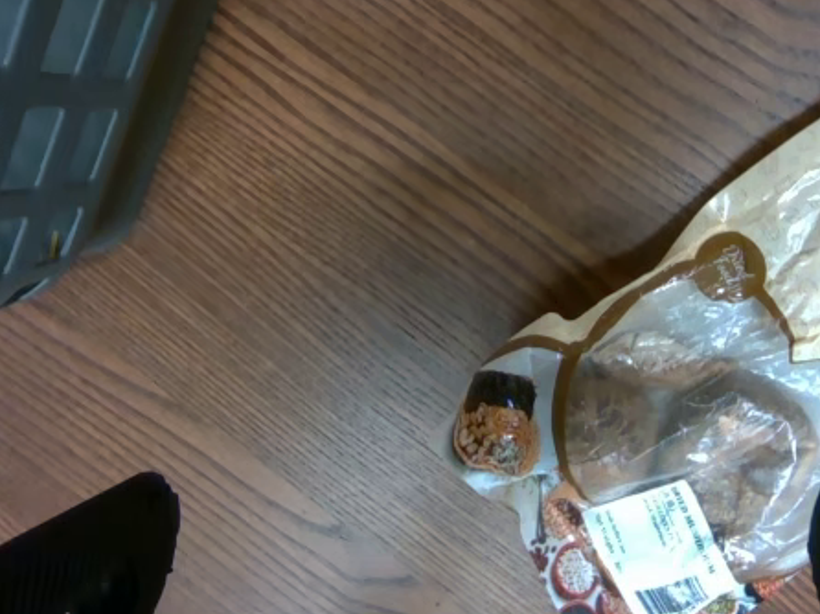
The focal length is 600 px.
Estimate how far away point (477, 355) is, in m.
0.24
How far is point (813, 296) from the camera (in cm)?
18.4
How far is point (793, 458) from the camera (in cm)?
19.6
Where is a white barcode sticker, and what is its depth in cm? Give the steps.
Pixel: (659, 554)
Opposite edges: (613, 576), (709, 530)
Size in the image = sqrt((709 - 613)^2 + (576 - 530)^2) = 106 px
True size: about 3.8 cm
Distance from the camera = focal length * true size / size in the image = 600 * 3.8 / 106 = 21.5 cm
